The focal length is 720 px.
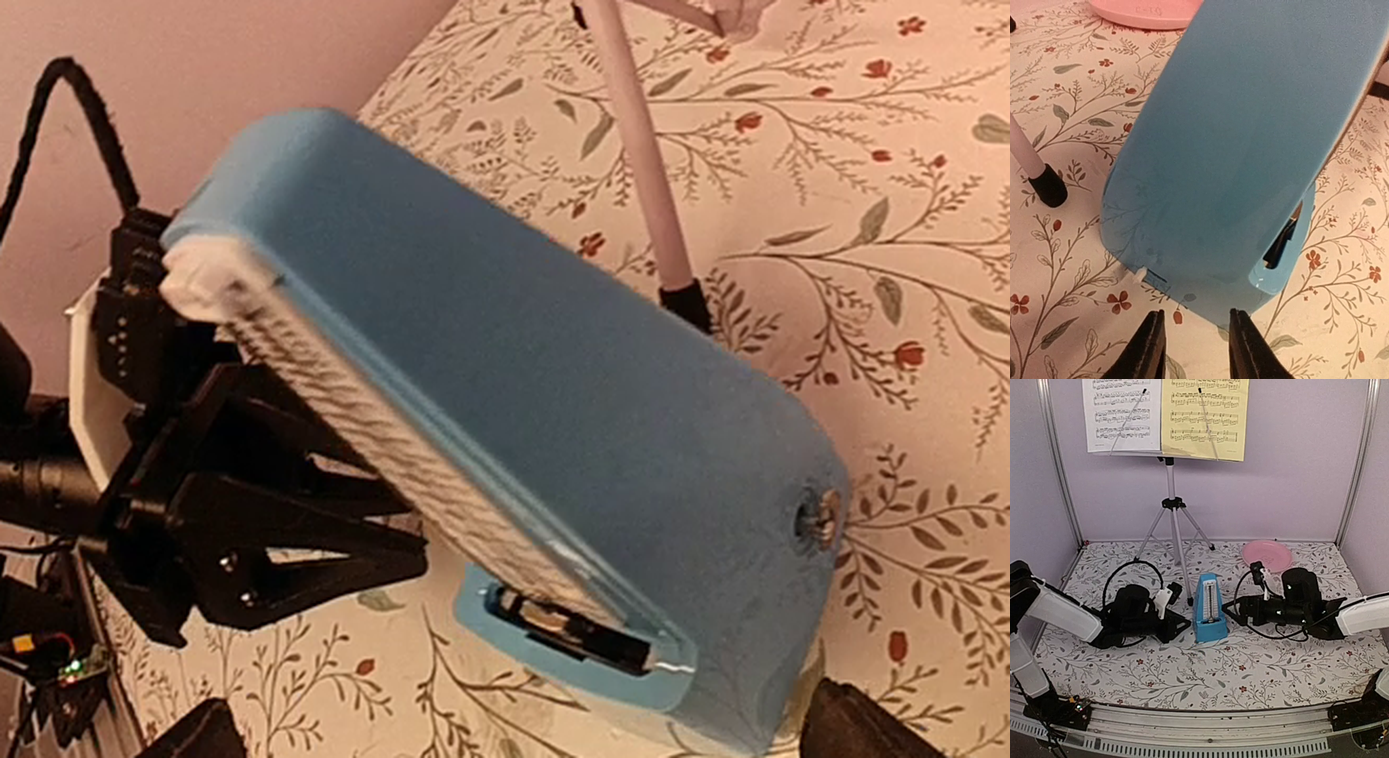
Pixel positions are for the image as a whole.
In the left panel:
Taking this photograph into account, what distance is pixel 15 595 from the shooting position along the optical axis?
43.0cm

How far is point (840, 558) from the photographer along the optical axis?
207 millimetres

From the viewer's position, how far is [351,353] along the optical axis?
103 mm

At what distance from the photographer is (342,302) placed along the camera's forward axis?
99mm

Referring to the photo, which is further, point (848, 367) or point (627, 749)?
point (848, 367)

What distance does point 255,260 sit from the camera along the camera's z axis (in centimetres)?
9.5

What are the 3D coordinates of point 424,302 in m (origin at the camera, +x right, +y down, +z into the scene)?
(-0.012, -0.012, 0.107)

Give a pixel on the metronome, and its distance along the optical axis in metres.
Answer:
(517, 420), 0.118 metres

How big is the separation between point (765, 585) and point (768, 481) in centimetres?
2.8

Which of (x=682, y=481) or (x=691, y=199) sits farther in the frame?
(x=691, y=199)

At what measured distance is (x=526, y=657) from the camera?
18.2cm

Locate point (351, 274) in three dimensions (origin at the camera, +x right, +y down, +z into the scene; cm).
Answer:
(-2.2, -1.5, 10.0)

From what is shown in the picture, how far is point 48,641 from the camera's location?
422mm

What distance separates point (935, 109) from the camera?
0.883 ft

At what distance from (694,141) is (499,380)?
0.283m

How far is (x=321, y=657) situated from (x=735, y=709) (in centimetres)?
21.2

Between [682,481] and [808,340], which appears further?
[808,340]

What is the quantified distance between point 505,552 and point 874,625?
123 mm
